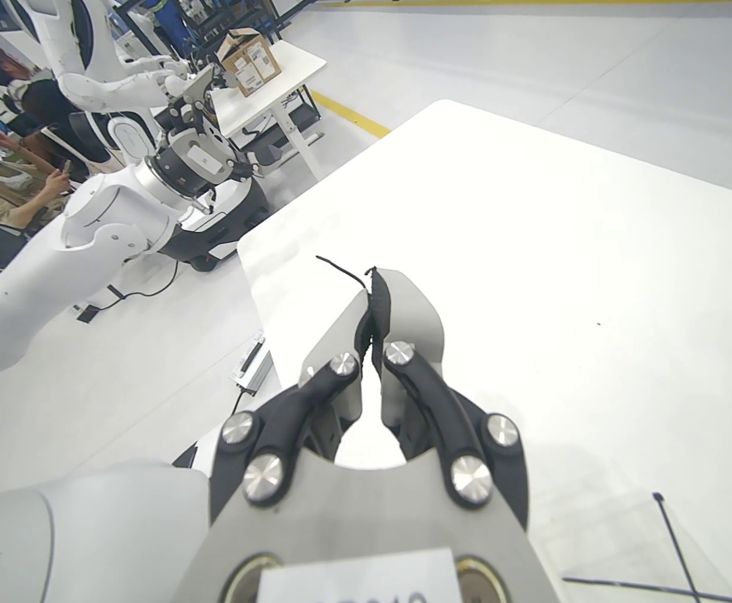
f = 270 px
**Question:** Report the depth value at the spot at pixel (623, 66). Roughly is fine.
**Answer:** 111 cm

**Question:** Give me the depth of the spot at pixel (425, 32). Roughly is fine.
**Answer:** 205 cm

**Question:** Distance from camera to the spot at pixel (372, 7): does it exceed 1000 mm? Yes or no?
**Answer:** yes

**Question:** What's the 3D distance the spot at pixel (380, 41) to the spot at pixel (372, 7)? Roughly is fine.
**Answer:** 87 cm

